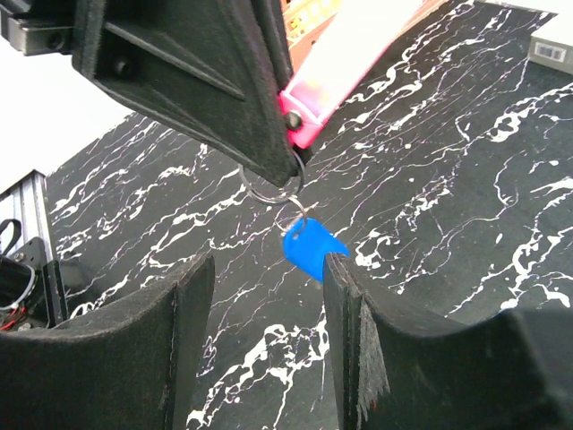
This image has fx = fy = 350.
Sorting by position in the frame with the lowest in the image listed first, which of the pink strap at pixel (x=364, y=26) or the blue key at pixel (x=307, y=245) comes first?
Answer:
The blue key.
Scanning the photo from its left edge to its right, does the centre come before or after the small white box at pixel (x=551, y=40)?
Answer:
Before.
